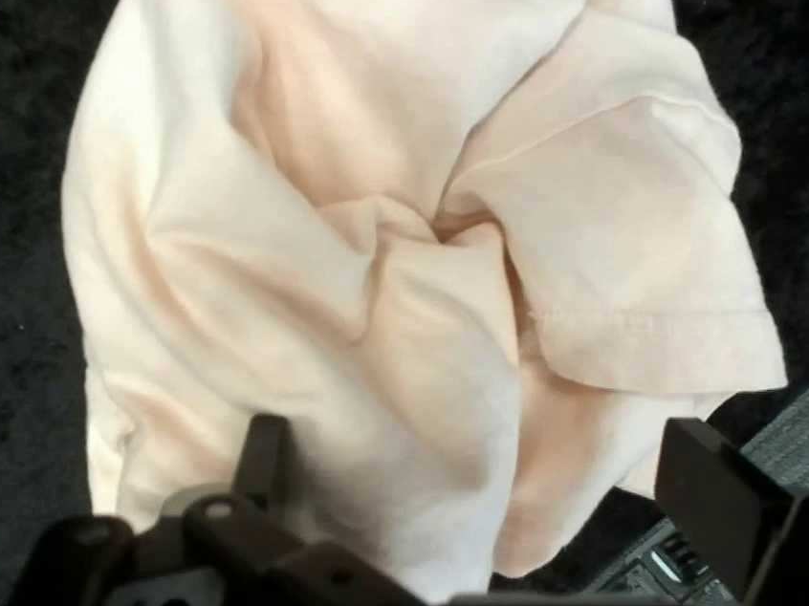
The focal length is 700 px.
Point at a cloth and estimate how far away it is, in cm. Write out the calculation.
Pixel: (408, 251)
Opposite edges: (76, 298), (762, 298)
Span in pixels = 762 - 76 = 686 px
True span ≈ 16.9 cm
Depth = focal length · true span / span in pixels = 700 · 16.9 / 686 = 17.2 cm
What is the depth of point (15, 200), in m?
0.223
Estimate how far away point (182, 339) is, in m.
0.157
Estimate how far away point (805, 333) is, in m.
0.231
